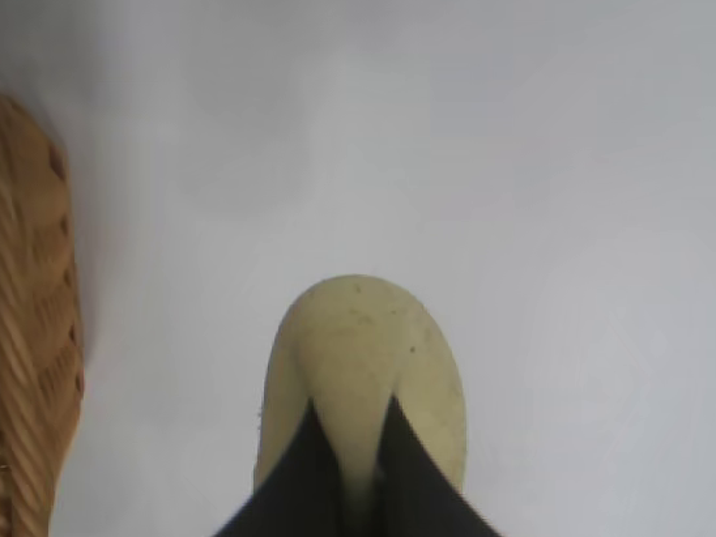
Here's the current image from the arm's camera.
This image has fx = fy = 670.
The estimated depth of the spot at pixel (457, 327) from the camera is 10.3 inches.
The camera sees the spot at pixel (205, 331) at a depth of 10.6 inches.
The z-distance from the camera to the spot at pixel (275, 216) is 10.0 inches.
